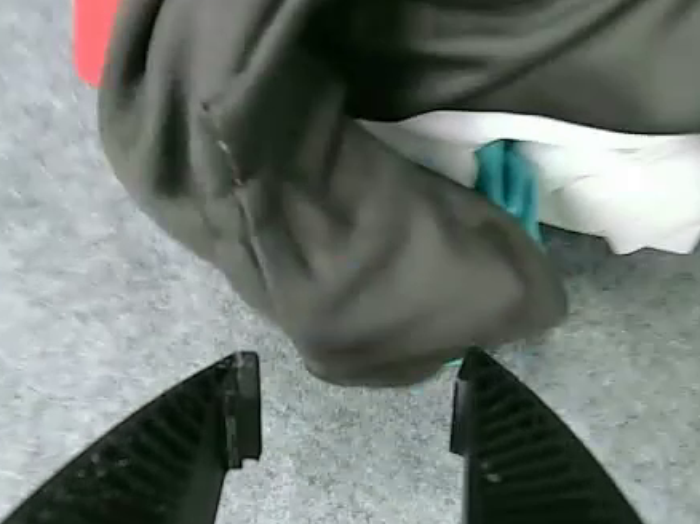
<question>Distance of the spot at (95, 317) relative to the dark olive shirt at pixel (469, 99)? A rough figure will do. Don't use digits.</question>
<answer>fourteen centimetres</answer>
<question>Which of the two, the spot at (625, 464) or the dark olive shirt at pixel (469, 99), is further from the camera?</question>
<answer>the spot at (625, 464)</answer>
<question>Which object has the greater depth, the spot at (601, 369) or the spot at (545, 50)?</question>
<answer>the spot at (601, 369)</answer>
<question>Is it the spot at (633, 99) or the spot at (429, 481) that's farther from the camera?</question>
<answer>the spot at (429, 481)</answer>
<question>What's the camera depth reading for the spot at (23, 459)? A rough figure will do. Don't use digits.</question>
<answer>twenty-four centimetres</answer>
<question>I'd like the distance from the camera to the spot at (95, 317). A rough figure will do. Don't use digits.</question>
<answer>twenty-four centimetres</answer>
